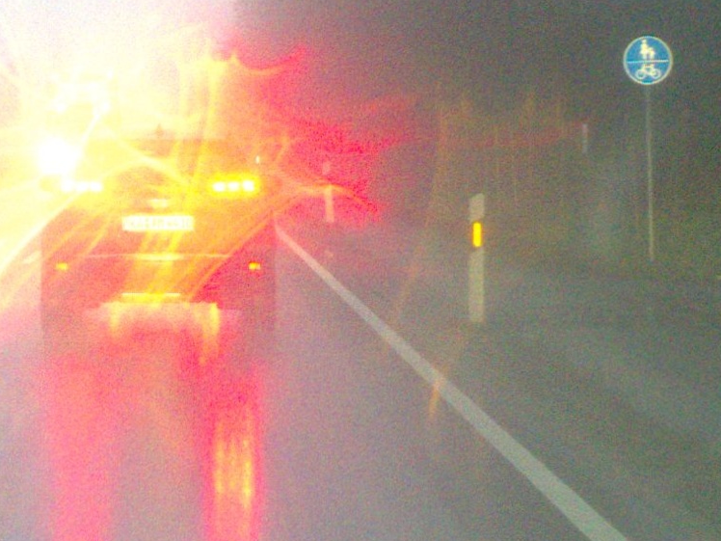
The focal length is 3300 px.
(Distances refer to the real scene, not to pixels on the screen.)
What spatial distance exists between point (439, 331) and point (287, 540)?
182cm

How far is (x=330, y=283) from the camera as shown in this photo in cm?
2344

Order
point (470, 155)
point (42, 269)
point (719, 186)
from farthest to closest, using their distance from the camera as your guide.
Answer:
point (719, 186)
point (470, 155)
point (42, 269)

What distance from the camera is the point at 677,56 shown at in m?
41.4

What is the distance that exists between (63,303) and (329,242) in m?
1.94

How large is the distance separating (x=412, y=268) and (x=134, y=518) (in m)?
4.71

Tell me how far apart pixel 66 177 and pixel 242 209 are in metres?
1.27

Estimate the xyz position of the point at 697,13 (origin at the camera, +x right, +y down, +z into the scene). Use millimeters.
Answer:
(4204, -3178, 41340)

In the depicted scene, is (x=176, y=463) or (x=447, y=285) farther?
(x=447, y=285)

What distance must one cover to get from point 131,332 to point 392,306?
1.86 metres

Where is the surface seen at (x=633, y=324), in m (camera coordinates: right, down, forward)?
(3.44, 0.67, 41.81)

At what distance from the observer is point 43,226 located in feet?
76.9

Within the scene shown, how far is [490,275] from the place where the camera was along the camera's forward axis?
2723cm

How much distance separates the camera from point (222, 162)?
23384 millimetres

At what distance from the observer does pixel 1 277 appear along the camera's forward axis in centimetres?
2326

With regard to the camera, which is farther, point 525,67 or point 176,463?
point 525,67

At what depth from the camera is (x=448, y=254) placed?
27.3m

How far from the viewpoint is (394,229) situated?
77.0 ft

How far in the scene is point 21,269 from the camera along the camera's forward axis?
23.4 metres

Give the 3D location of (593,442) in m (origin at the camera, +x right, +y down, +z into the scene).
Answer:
(1.23, 0.90, 17.55)

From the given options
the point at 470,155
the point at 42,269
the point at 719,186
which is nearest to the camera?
the point at 42,269

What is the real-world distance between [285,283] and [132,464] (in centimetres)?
167

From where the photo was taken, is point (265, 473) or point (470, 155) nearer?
point (265, 473)
